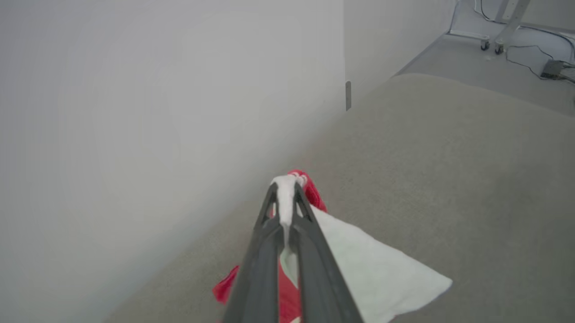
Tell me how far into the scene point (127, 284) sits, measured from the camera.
47.2 centimeters.
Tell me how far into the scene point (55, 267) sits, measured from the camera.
37.0 centimeters.
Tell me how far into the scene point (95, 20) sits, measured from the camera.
27.2 centimeters.
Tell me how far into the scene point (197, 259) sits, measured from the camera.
40.5 centimeters.
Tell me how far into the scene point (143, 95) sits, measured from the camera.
34.8 centimeters.
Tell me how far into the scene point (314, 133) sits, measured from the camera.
66.4 centimeters.
